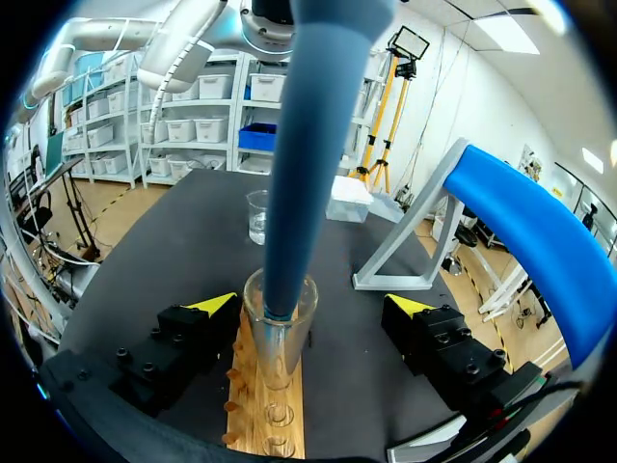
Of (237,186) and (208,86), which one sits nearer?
(237,186)

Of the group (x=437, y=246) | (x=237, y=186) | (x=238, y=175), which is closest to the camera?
(x=437, y=246)

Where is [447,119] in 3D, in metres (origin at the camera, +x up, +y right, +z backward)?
(1.350, 1.718, -1.905)

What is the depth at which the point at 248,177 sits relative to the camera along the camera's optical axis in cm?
59.8

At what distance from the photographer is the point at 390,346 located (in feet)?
0.775

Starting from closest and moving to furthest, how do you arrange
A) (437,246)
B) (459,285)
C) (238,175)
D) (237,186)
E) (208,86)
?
(437,246) → (237,186) → (238,175) → (208,86) → (459,285)

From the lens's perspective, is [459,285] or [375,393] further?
[459,285]

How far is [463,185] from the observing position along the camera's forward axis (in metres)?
0.182

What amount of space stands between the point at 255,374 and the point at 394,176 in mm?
2575

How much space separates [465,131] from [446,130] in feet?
1.161

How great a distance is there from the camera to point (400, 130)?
2.036 metres

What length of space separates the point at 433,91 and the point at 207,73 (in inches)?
100.77

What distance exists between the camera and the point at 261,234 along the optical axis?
355mm

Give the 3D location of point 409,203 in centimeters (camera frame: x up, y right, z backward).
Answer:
(30.5, 132.1, -255.9)

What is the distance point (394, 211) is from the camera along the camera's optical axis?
52.1 centimetres

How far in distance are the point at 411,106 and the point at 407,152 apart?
588mm

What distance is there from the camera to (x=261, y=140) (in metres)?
1.519

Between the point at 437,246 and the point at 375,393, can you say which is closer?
the point at 375,393

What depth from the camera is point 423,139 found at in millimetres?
2087

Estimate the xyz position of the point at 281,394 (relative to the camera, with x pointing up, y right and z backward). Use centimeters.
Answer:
(-17.1, -3.1, -15.0)

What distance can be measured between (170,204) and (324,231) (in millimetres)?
380

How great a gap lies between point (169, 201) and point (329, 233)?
40.6cm

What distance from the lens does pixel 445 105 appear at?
1805 mm
